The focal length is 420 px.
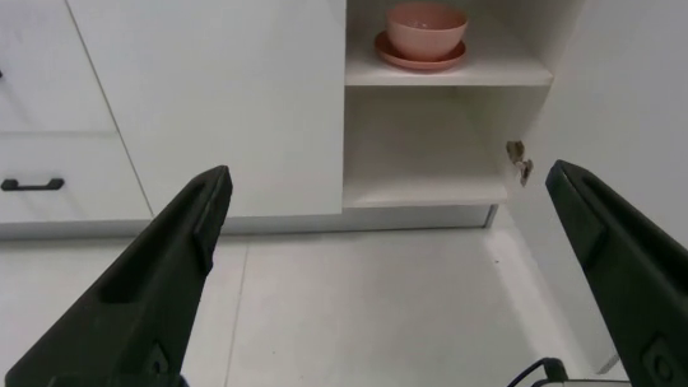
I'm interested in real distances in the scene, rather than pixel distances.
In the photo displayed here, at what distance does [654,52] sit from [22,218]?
3.643ft

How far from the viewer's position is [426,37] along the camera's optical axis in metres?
0.686

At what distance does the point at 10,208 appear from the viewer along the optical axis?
0.832 meters

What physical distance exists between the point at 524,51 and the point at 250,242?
0.690 m

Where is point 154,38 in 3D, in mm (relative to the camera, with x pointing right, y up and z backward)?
(-278, 229, -635)

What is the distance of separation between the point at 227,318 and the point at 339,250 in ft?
0.888

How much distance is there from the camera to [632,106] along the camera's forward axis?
0.574 meters

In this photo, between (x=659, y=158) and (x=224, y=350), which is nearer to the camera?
(x=659, y=158)

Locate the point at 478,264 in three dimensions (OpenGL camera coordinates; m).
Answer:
(0.299, -0.156, -0.904)

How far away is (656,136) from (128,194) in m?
0.880

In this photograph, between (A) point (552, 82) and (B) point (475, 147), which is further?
(B) point (475, 147)

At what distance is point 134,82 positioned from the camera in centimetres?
67.5

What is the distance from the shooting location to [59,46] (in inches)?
25.10

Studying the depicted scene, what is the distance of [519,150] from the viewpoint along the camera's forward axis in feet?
2.754

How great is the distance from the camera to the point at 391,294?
0.848m

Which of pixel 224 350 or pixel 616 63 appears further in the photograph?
pixel 224 350

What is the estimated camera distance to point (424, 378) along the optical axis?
2.380 feet

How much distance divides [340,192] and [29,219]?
61.3 centimetres

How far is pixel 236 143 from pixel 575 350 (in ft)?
2.438

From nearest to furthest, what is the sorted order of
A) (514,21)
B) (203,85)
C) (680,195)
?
(680,195) < (203,85) < (514,21)

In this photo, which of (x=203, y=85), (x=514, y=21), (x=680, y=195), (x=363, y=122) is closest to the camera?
(x=680, y=195)

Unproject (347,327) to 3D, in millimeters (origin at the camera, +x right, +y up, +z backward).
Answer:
(9, -258, -796)

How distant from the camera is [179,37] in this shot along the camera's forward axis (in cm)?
63.7
